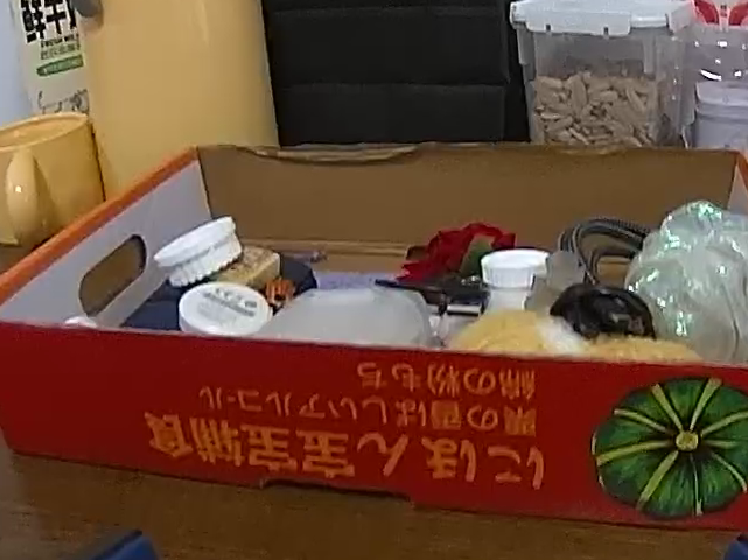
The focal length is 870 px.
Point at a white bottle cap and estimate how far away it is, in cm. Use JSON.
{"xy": [210, 246], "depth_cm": 38.0}
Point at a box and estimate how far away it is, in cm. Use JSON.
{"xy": [431, 426], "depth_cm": 29.2}
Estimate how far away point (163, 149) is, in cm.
58.2
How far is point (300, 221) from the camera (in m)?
0.520
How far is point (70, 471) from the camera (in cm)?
34.2
